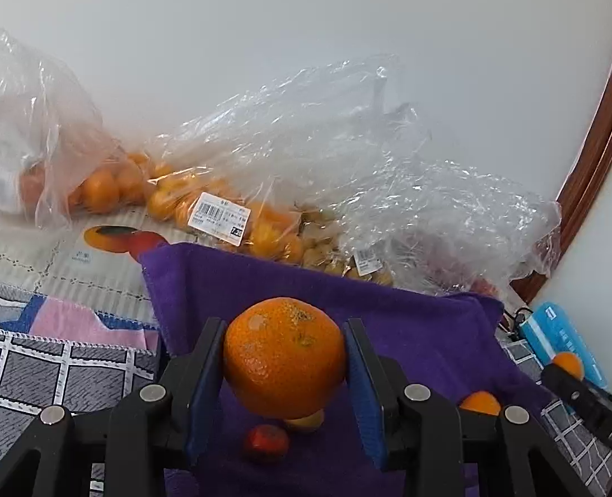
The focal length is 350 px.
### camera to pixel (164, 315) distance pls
18.7 cm.

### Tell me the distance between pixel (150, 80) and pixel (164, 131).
6.1 cm.

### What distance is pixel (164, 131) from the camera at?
34.4 cm.

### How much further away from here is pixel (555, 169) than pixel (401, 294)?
20.3 cm.

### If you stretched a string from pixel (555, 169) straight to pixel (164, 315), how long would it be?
69.4 cm.

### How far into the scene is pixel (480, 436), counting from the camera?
6.6 cm.

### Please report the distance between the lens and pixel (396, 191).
35.5 cm.

